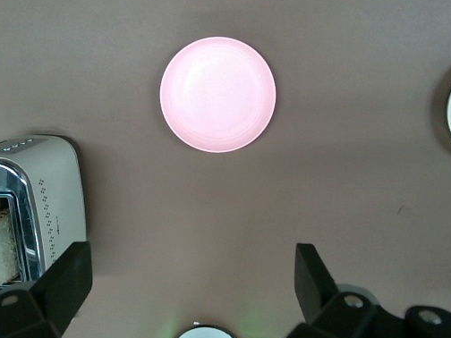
Question: Hey, can you tell me if the pink plate at 216,87 is wider than 12 cm?
Answer: Yes.

Question: Against the cream toaster, is the pink plate at 216,87 positioned right or left in this shot?
Answer: right

Question: The pink plate at 216,87 is the goal: which vertical direction on screen gets the cream toaster there?
Answer: up

